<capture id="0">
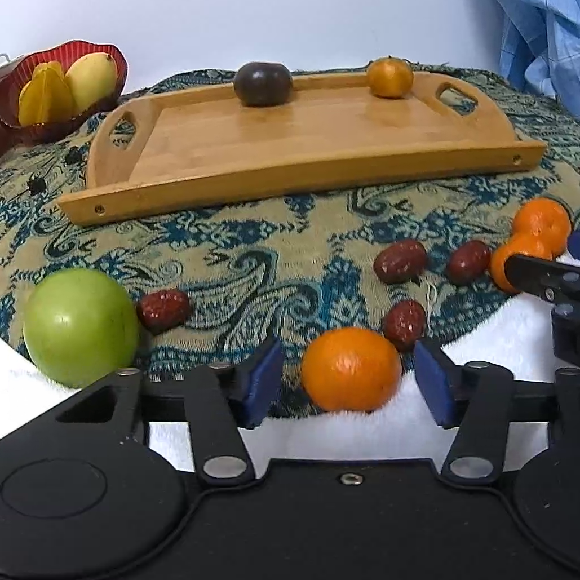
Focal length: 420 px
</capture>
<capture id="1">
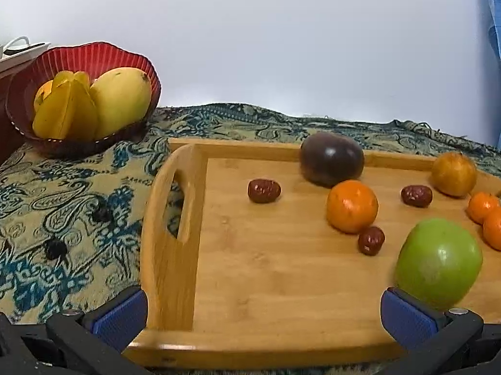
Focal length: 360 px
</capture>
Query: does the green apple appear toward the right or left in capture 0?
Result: left
